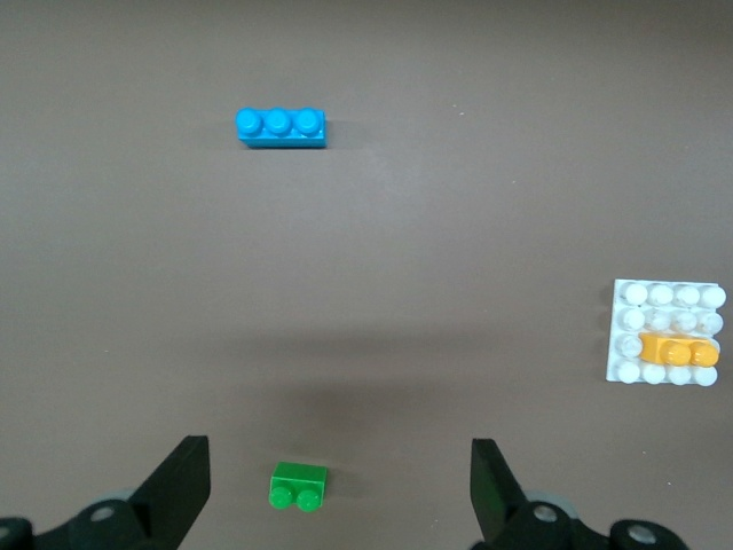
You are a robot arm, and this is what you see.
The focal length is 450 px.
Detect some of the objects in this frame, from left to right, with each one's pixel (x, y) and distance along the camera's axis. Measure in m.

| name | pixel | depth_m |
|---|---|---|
| blue toy brick | [275, 127] | 0.470 |
| green toy brick | [302, 485] | 0.513 |
| white toy brick plate | [661, 331] | 0.529 |
| orange toy brick | [671, 350] | 0.497 |

